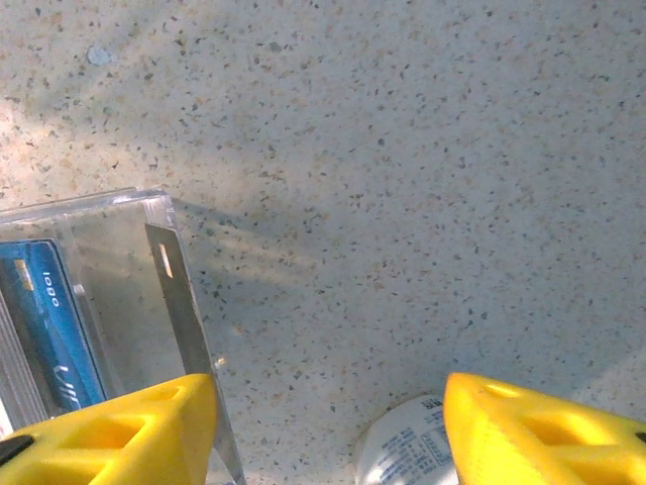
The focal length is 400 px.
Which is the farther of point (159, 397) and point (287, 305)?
point (287, 305)

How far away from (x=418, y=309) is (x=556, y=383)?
0.348ft

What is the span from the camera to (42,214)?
6.41 inches

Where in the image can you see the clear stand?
(111, 253)

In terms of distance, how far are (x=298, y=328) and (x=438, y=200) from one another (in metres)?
0.094

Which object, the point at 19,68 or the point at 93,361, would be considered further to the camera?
the point at 19,68

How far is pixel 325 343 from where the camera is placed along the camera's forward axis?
19.9cm

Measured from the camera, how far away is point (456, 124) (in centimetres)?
19.2

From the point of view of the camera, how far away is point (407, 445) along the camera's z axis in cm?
18.3

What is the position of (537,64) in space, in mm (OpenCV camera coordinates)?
(106, -91, 194)

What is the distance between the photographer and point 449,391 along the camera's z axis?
89 millimetres

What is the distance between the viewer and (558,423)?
70 mm

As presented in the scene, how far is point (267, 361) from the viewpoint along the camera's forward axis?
19.5 cm

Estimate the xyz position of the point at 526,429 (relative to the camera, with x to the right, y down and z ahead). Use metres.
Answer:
(0.033, 0.030, 0.064)

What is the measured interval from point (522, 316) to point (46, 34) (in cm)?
25.9

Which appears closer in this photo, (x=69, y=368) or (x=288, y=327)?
(x=69, y=368)

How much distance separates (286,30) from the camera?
0.169m

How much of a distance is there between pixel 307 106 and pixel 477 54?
0.087 m
